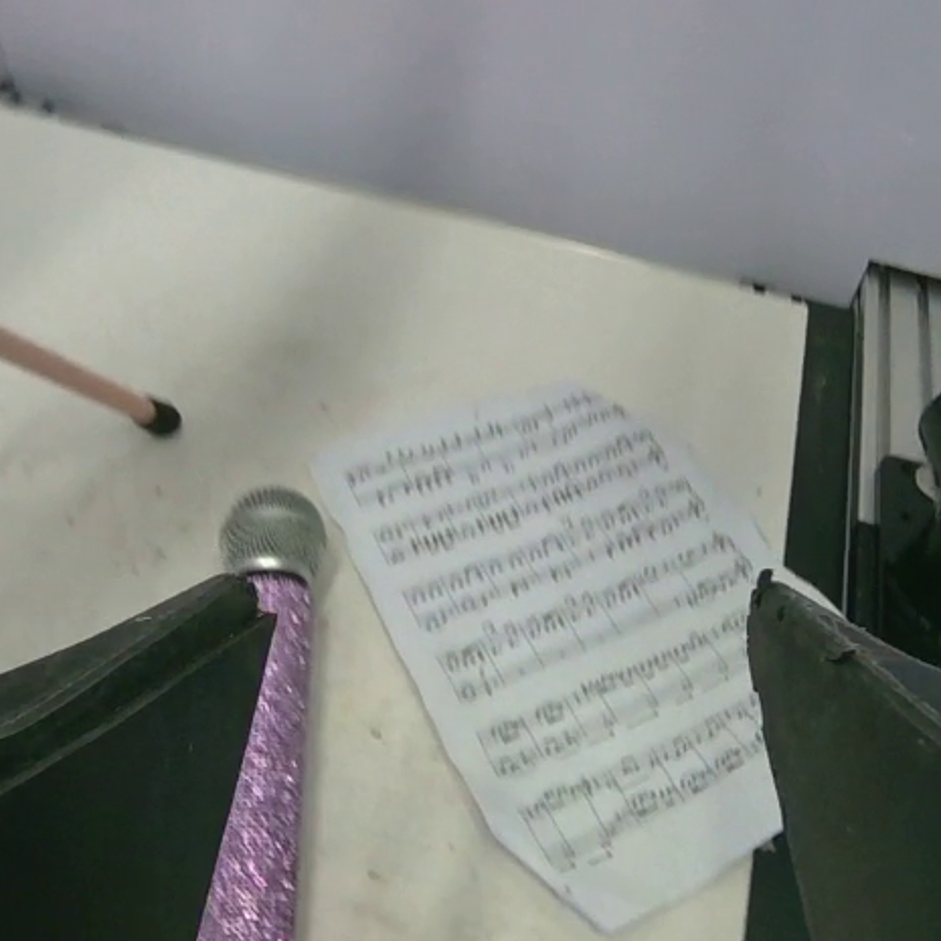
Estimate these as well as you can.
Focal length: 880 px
Were the microphone swapped with the sheet-music page, would the microphone move toward the left side of the frame?
(A) yes
(B) no
Answer: B
From the camera's perspective, if the gripper moves sideways to knock the microphone aside, is the gripper side closest to the microphone its right or left?
(A) right
(B) left
Answer: B
